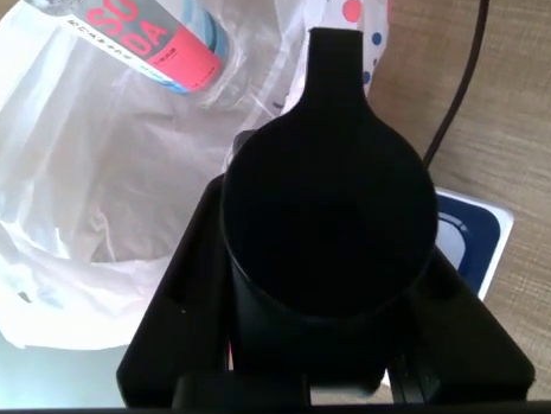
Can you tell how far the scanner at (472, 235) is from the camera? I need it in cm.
Looks like 18.5 centimeters.

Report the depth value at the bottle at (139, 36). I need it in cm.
It's 19.8 centimeters away.

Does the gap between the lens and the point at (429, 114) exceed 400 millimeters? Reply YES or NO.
NO

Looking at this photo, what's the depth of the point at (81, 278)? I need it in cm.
Its depth is about 26.1 centimeters.

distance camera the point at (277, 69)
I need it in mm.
Close to 291 millimeters.

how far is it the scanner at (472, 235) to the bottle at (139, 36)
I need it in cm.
It comes to 19.3 centimeters.

